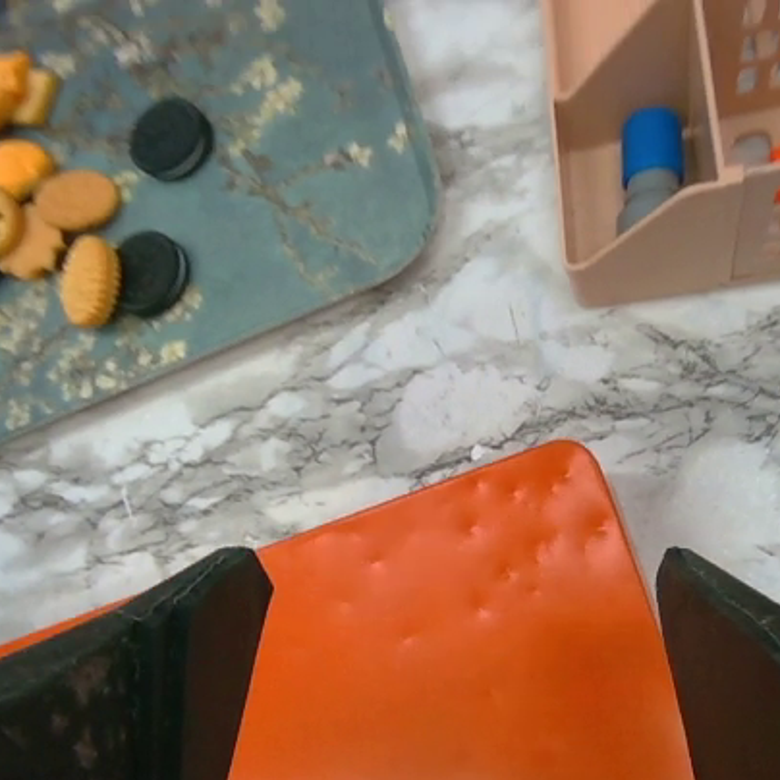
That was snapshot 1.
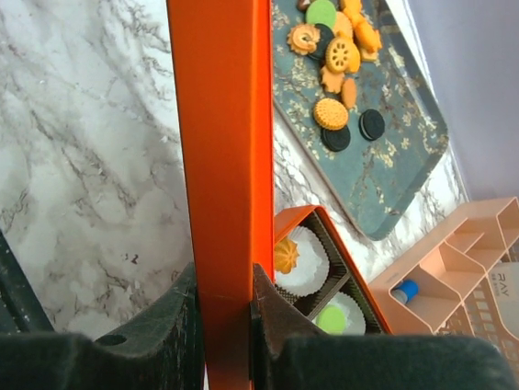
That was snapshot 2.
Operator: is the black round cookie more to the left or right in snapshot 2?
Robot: Right
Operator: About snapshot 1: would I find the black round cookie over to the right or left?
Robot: Left
